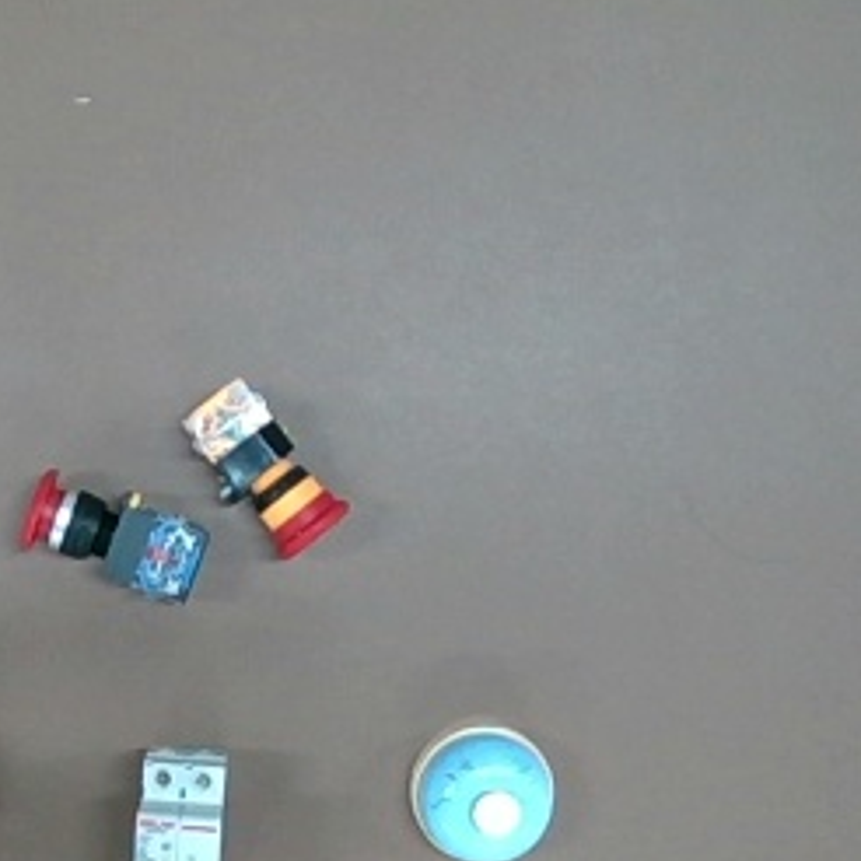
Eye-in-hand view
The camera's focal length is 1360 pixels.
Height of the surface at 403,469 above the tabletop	0.0 in
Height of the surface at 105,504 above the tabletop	1.0 in
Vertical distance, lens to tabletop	24.2 in
